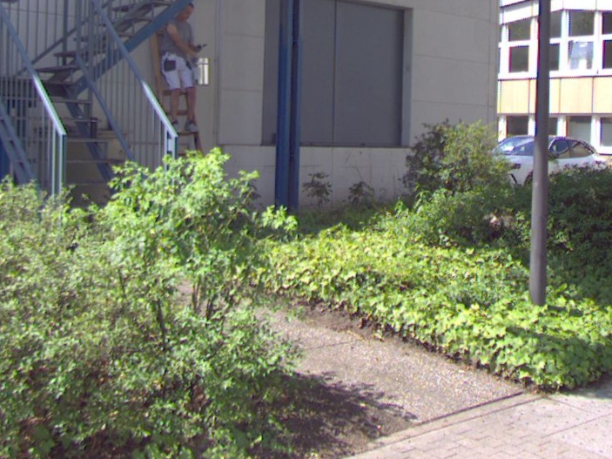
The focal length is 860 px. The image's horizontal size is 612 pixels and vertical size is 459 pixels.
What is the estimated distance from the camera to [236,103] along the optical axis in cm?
1207

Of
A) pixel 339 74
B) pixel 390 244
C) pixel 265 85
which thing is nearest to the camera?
pixel 390 244

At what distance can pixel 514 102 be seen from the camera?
1210 inches

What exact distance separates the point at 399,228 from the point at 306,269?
6.60ft

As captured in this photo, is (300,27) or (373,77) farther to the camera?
(373,77)

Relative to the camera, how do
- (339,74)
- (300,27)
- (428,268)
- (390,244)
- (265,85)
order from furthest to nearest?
(339,74), (265,85), (300,27), (390,244), (428,268)

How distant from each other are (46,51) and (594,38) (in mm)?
23143

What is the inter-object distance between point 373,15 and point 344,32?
0.74 meters

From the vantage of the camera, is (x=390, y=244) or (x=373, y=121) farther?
(x=373, y=121)

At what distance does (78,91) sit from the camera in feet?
30.3

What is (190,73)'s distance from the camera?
1107 centimetres

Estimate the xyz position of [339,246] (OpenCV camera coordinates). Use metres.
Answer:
(0.28, 0.13, 7.46)

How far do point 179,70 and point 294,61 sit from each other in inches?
66.5

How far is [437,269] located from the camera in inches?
268

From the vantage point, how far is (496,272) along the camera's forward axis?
691 centimetres

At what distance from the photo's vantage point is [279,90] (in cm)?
1177

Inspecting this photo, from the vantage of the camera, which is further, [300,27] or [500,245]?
[300,27]

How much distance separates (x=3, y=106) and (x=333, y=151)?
5.58 metres

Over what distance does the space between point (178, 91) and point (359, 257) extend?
519 cm

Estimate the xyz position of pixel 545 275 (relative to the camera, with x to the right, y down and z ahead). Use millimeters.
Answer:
(1831, 331, 6733)

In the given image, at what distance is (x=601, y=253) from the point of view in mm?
7196

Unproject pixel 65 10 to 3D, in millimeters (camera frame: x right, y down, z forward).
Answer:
(-2874, -2515, 10067)

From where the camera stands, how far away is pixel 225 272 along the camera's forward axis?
7240mm
